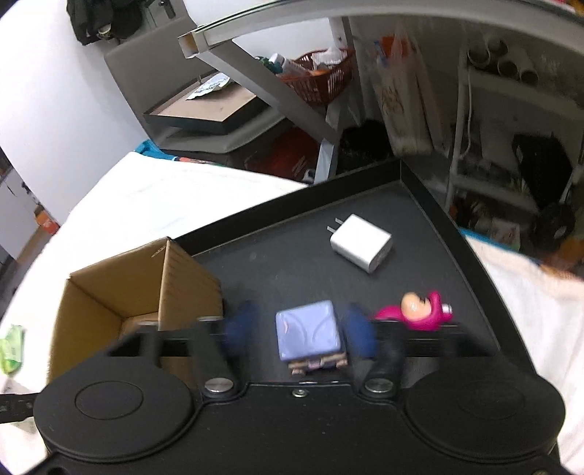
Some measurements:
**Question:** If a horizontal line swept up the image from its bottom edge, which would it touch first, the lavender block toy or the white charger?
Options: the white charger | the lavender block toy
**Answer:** the lavender block toy

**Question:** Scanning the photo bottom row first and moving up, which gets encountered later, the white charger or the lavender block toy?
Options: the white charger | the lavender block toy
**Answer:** the white charger

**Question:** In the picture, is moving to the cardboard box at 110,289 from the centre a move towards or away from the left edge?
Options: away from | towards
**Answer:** towards

